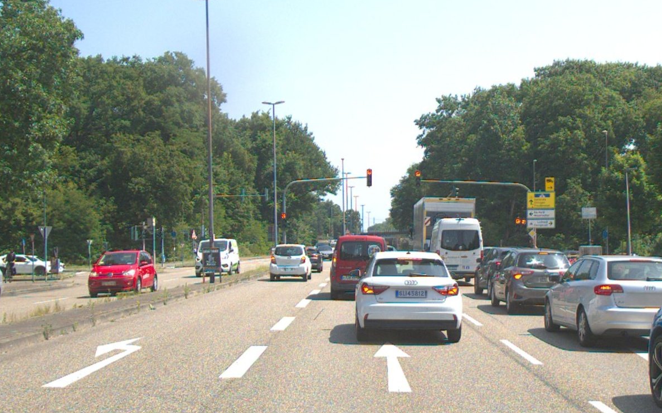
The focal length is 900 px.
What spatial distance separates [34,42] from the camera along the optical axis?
33.7 m

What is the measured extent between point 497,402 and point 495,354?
4.01 meters

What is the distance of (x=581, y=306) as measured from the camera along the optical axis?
1444cm

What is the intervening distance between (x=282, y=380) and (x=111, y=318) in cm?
817

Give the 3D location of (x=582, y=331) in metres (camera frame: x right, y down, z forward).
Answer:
(4.03, 1.91, 14.19)

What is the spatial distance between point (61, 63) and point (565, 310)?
79.9ft

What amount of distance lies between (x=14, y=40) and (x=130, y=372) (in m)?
26.7

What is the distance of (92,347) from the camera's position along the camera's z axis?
13.1m

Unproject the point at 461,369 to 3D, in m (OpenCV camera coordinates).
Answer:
(1.60, 1.92, 10.93)

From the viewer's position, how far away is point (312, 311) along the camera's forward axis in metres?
20.5

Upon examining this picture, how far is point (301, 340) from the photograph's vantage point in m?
14.4

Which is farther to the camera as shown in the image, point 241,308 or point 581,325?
point 241,308

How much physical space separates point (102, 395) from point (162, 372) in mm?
1659

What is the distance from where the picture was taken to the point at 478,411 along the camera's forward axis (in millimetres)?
8221

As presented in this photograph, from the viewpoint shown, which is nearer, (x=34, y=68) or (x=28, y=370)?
(x=28, y=370)

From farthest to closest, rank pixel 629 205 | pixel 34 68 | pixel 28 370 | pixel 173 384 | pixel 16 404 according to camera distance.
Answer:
pixel 629 205, pixel 34 68, pixel 28 370, pixel 173 384, pixel 16 404

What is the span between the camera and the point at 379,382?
9934 mm

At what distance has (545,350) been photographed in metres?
13.1

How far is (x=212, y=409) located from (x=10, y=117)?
34290mm

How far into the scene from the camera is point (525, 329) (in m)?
16.7

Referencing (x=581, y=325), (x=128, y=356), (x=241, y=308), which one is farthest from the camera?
(x=241, y=308)

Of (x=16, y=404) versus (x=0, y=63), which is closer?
(x=16, y=404)

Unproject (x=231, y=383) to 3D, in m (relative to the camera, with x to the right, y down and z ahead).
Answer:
(-1.10, 1.88, 9.97)
